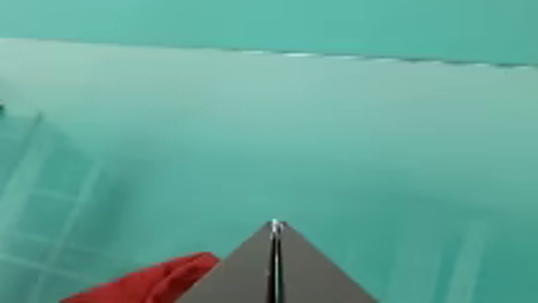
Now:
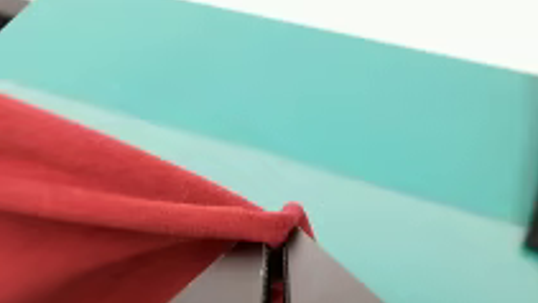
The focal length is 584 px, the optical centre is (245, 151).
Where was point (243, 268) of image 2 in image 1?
on the gripper
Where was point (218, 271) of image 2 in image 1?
on the gripper
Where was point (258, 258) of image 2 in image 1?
on the gripper
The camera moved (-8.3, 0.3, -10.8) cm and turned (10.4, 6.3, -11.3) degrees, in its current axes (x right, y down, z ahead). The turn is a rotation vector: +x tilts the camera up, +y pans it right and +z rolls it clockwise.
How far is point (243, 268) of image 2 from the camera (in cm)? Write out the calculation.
In image 1: it moves with the camera, so can't triangulate
Depth ≈ 13.2 cm
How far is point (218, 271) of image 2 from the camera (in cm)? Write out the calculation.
In image 1: it moves with the camera, so can't triangulate
Depth ≈ 13.1 cm
